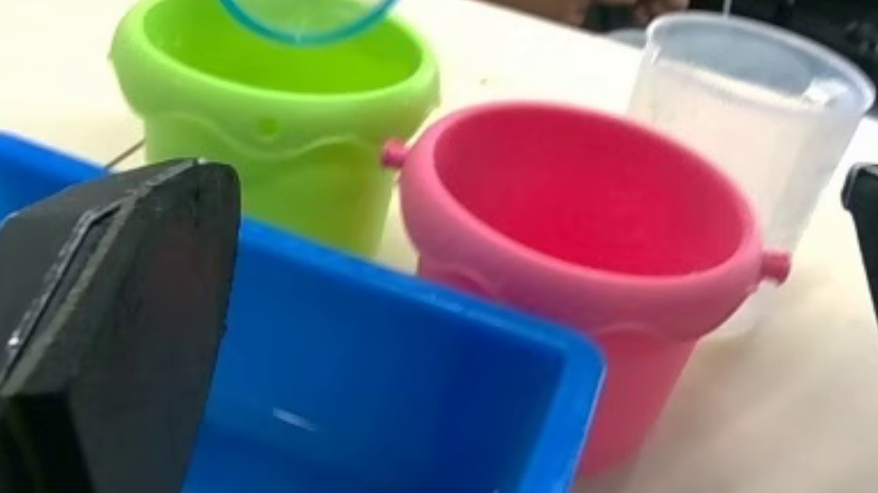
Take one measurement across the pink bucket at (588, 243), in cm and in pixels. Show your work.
Actual size ~ 10.5 cm
Endpoints: (476, 106), (684, 360)
Size in the image = sqrt((684 - 476)**2 + (360 - 106)**2) = 328 px
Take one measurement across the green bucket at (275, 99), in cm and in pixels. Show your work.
Actual size ~ 9.1 cm
Endpoints: (115, 41), (385, 140)
Size in the image = sqrt((385 - 115)**2 + (140 - 41)**2) = 288 px
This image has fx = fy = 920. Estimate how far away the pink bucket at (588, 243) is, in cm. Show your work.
Depth = focal length * actual size / size in the image = 920 * 10.5 / 328 = 29.5 cm
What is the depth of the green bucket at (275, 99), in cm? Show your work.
Depth = focal length * actual size / size in the image = 920 * 9.1 / 288 = 29.1 cm
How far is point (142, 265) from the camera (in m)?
0.070
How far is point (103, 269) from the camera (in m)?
0.066
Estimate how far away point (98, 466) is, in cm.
6.2
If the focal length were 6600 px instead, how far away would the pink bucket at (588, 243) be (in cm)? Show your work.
Depth = focal length * actual size / size in the image = 6600 * 10.5 / 328 = 211.3 cm
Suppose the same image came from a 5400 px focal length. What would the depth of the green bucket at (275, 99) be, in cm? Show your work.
Depth = focal length * actual size / size in the image = 5400 * 9.1 / 288 = 170.6 cm
